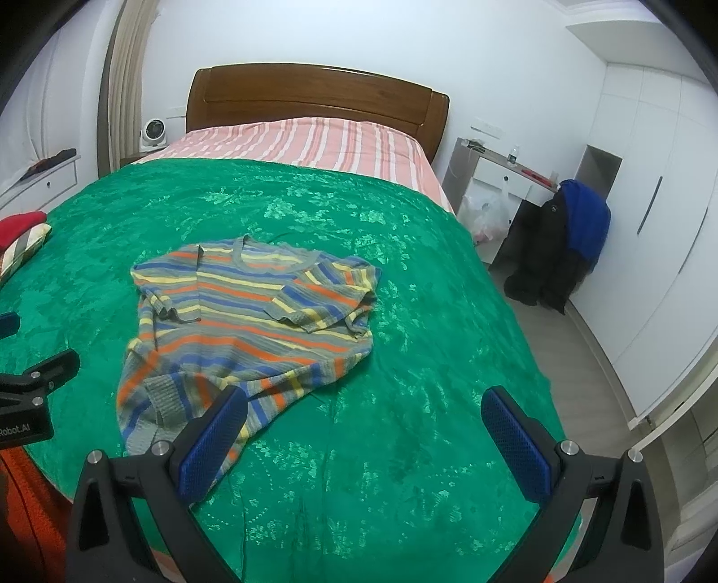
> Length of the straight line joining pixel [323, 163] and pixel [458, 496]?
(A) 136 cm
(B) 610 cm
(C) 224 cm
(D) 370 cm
(A) 136 cm
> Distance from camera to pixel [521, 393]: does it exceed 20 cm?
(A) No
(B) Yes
(B) Yes
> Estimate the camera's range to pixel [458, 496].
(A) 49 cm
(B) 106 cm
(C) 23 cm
(C) 23 cm
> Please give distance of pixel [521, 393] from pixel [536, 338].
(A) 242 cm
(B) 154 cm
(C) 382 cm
(B) 154 cm
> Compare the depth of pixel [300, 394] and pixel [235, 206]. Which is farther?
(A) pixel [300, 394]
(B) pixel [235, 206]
(B) pixel [235, 206]
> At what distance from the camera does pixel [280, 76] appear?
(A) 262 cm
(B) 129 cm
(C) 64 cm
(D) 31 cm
(B) 129 cm
